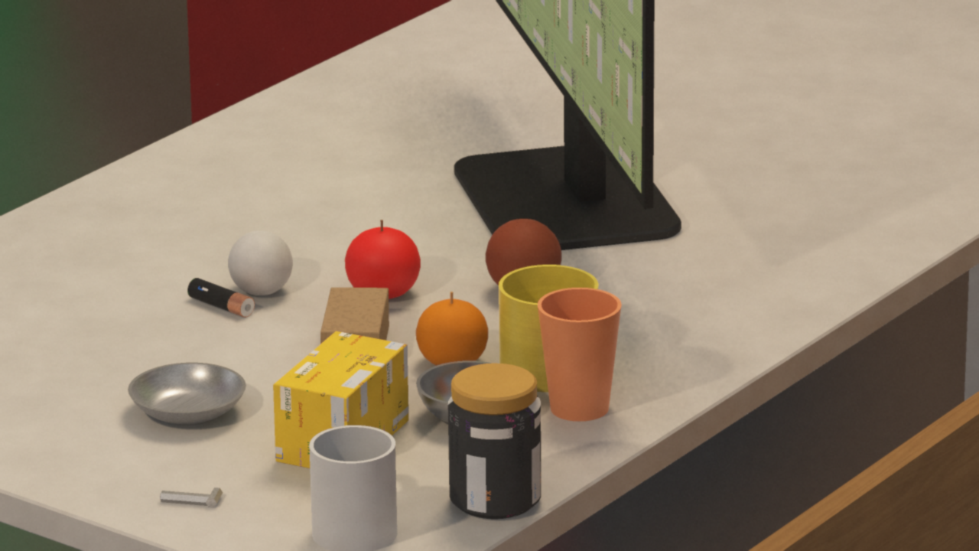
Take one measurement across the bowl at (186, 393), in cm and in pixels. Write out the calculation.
Real size: about 9.4 cm
Edge pixels: (128, 393), (242, 393)
Apparent size = 242 - 128 = 114 px
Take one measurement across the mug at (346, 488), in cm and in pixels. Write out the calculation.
Real size: about 6.5 cm
Edge pixels: (310, 489), (395, 487)
Apparent size = sqrt((395 - 310)^2 + (489 - 487)^2) = 85 px
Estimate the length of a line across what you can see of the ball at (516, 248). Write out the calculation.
Real size: about 6.4 cm
Edge pixels: (485, 258), (555, 236)
Apparent size = sqrt((555 - 485)^2 + (258 - 236)^2) = 73 px
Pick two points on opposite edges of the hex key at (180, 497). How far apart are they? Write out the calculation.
Real size: about 4.8 cm
Edge pixels: (160, 497), (219, 497)
Apparent size = 219 - 160 = 59 px
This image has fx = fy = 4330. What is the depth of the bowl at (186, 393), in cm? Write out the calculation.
Depth = focal length * real size / apparent size = 4330 * 9.4 / 114 = 357.0 cm
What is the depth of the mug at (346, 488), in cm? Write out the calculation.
Depth = focal length * real size / apparent size = 4330 * 6.5 / 85 = 331.1 cm
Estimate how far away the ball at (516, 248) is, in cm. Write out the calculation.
Depth = focal length * real size / apparent size = 4330 * 6.4 / 73 = 379.6 cm
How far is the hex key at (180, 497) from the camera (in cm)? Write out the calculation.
Depth = focal length * real size / apparent size = 4330 * 4.8 / 59 = 352.3 cm
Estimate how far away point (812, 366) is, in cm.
370.3
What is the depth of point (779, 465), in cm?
485.2
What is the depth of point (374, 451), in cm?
337.6
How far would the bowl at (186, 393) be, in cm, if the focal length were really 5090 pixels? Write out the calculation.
Depth = focal length * real size / apparent size = 5090 * 9.4 / 114 = 419.7 cm
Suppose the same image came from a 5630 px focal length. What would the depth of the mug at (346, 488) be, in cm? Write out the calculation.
Depth = focal length * real size / apparent size = 5630 * 6.5 / 85 = 430.5 cm
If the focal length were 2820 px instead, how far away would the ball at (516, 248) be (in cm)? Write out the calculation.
Depth = focal length * real size / apparent size = 2820 * 6.4 / 73 = 247.2 cm
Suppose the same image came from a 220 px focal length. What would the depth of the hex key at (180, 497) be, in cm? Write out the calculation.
Depth = focal length * real size / apparent size = 220 * 4.8 / 59 = 17.9 cm
